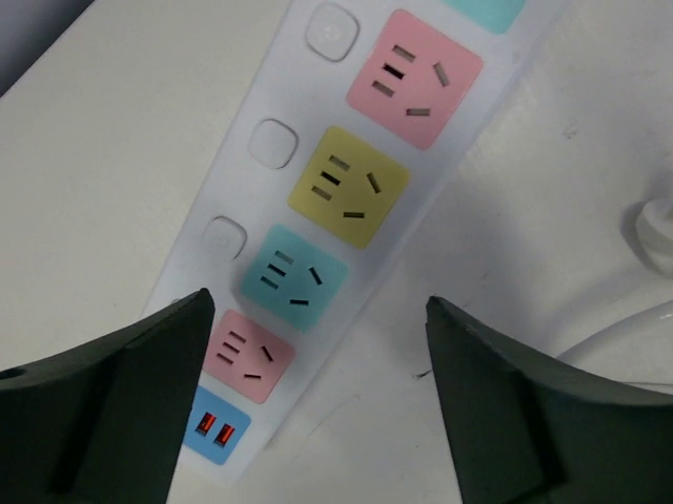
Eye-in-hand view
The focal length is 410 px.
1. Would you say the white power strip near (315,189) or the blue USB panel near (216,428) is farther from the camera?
the blue USB panel
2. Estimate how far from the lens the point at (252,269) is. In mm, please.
around 164mm
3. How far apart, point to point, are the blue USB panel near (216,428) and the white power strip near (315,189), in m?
around 0.120m
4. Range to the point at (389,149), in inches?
around 5.7in
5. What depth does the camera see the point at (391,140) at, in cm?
around 14.4cm
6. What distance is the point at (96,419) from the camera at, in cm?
around 7.8cm
